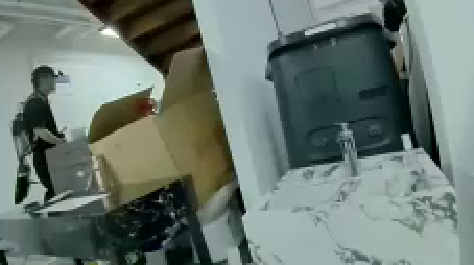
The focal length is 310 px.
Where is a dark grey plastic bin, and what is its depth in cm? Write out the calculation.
Pixel: (333, 74)
Edges: (278, 108), (397, 77)
Span in the image = sqrt((397 - 278)^2 + (108 - 77)^2) = 123 px
Real span ≈ 52.0 cm
Distance = focal length * real span / span in the image = 310 * 52.0 / 123 = 131.1 cm
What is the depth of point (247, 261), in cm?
141.6
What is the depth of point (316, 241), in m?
0.637
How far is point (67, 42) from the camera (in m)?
3.751
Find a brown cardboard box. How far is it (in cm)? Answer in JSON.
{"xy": [184, 140], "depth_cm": 135.9}
